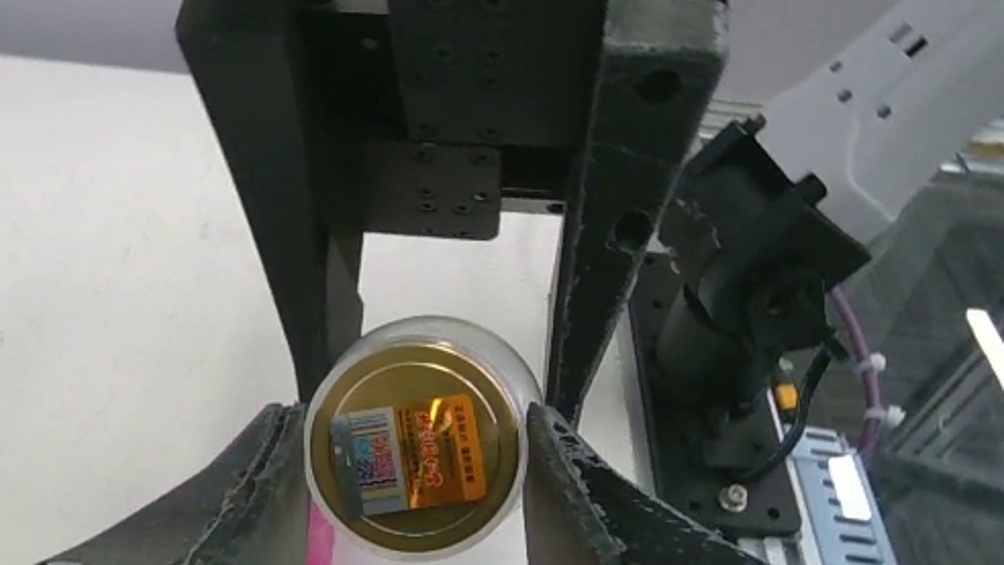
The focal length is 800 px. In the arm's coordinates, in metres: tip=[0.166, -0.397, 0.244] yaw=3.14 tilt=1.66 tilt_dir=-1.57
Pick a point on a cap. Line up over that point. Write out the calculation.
Cap: at (417, 451)
Where the gripper would land: (421, 427)
Error right in the image: about -0.001 m
Error up in the image: about -0.010 m
Image right, in the arm's axes = (cos(yaw), sin(yaw)) = (cos(3.14), sin(3.14)) = (-1.000, 0.002)
Image up, in the arm's axes = (-sin(yaw), cos(yaw)) = (-0.002, -1.000)
Move = error right * image right + error up * image up = -0.001 * (-1.000, 0.002) + (-0.010) * (-0.002, -1.000) = (0.001, 0.010) m
Target = tip + move = (0.166, -0.397) + (0.001, 0.010) = (0.167, -0.387) m
Distance to move = sqrt(0.001^2 + 0.010^2) = 0.010 m
Lined up to begin with (within 0.02 m)? 0.010 < 0.02, so yes
